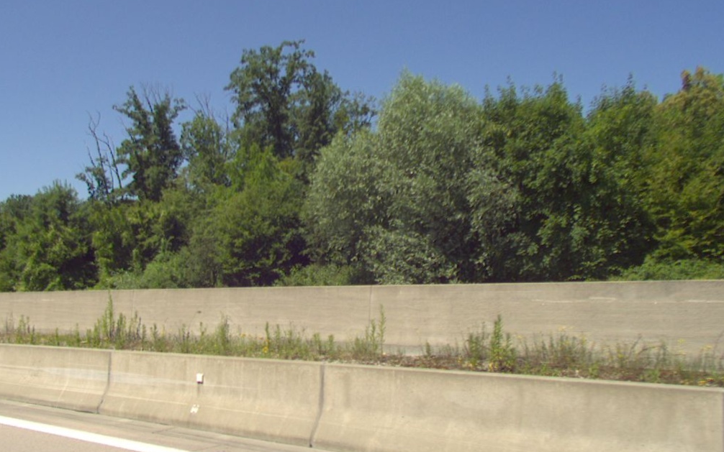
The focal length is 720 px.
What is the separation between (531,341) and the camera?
8.19m

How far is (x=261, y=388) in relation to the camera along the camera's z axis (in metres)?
7.71

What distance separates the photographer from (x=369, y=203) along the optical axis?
32.6 m

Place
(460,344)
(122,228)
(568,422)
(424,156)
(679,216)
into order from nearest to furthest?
(568,422), (460,344), (679,216), (424,156), (122,228)

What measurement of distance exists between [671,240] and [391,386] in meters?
24.8

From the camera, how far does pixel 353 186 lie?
109ft

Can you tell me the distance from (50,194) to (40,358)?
46.4 metres

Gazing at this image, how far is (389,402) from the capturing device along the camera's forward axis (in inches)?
270

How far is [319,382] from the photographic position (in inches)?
288

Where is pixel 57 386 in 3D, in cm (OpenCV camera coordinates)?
(-435, 223, 960)

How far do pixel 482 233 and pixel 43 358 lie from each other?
23059 mm

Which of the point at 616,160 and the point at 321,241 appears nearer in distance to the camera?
the point at 616,160

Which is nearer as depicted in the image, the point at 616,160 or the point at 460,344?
the point at 460,344

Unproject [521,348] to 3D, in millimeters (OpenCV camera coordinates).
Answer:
(1715, 1324, 8216)

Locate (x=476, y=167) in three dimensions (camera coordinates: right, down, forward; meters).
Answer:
(4.52, -2.26, 31.03)

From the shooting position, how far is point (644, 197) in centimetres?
3030

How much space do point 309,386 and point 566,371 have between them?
2568 millimetres

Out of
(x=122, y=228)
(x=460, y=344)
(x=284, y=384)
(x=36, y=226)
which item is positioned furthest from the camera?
(x=36, y=226)

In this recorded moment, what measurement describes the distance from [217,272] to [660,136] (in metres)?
22.5

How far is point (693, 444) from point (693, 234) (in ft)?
85.1

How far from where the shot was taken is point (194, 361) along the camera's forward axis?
831cm

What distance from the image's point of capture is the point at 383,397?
6949mm

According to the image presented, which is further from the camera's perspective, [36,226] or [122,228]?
[36,226]
